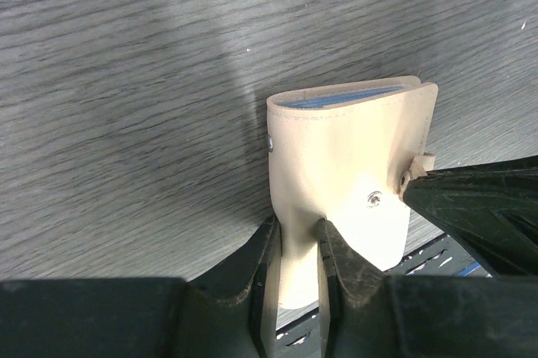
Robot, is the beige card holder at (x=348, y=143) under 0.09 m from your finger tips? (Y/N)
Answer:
Y
